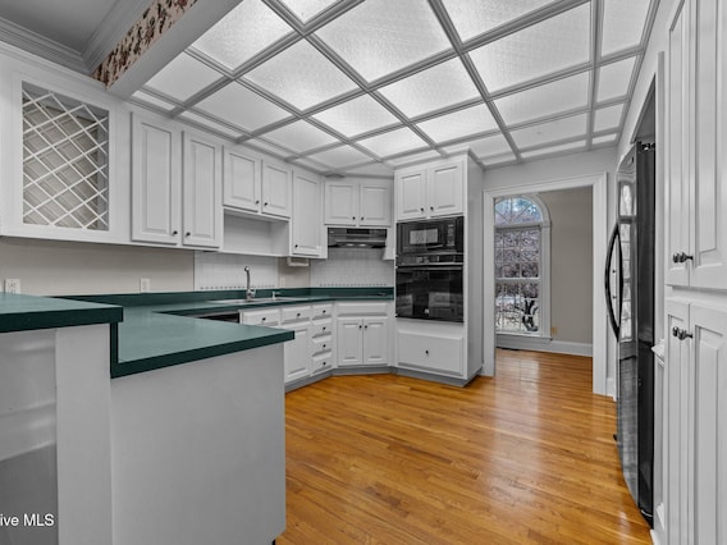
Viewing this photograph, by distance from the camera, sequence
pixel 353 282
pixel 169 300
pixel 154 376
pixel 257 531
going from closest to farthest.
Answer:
1. pixel 154 376
2. pixel 257 531
3. pixel 169 300
4. pixel 353 282

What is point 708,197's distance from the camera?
0.87 meters

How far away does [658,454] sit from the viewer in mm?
1539

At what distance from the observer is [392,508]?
1683mm

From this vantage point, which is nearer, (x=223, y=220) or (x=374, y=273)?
(x=223, y=220)

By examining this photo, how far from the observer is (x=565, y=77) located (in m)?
2.30

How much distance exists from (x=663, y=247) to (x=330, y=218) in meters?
3.24

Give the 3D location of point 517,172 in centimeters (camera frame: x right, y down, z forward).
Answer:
(173, -114, 403)

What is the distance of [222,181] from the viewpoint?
307cm

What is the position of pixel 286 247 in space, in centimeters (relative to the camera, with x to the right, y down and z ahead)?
(-87, -28, 384)

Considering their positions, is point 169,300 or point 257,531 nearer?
point 257,531

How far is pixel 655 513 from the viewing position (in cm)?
154

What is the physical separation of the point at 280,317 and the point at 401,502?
200 cm

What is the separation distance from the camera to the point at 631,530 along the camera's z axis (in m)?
1.61

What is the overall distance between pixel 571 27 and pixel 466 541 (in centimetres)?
250

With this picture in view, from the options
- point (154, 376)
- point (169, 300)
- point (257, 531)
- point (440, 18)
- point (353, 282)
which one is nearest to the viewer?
point (154, 376)

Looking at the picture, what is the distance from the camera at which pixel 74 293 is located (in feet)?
7.72

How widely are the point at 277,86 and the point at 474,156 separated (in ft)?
7.52

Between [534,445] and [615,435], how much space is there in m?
0.66

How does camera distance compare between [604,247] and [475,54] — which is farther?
[604,247]

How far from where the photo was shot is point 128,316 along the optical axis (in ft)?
6.07

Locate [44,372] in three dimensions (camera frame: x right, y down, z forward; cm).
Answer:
(-78, 24, 81)

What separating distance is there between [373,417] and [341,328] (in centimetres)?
135
